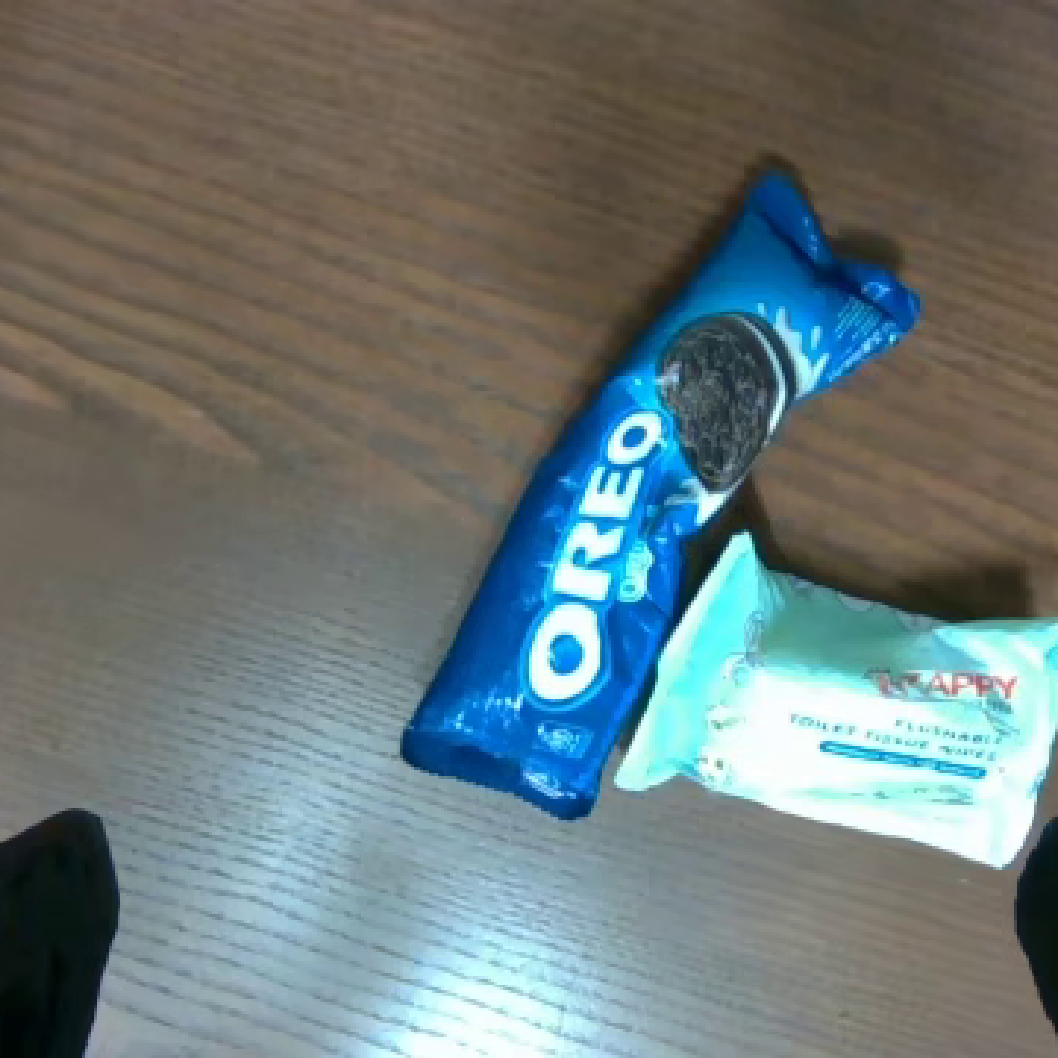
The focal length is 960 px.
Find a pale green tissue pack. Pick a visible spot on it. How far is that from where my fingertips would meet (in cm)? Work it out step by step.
Where the fingertips would meet: pixel (555, 869), depth ≈ 9.5 cm
Pale green tissue pack: pixel (844, 709), depth ≈ 26.1 cm
Forward = object depth − fingertip depth = 26.1 − 9.5 = 16.6 cm
Right of the fingertips ≈ 7.7 cm
Down from the fingertips ≈ 1.5 cm
Total distance = √(forward² + right² + down²) = √(16.6² + 7.7² + 1.5²) = 18.4 cm
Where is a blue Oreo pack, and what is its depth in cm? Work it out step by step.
Pixel: (786, 312)
Edges: (469, 780), (826, 245)
Span in pixels = √((826 − 469)² + (780 − 245)²) = 643 px
True span ≈ 18.7 cm
Distance from the camera = focal length × true span ÷ span in pixels = 960 × 18.7 ÷ 643 = 27.9 cm
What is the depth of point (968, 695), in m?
0.262
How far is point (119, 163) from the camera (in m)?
0.285
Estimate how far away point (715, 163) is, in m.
0.288
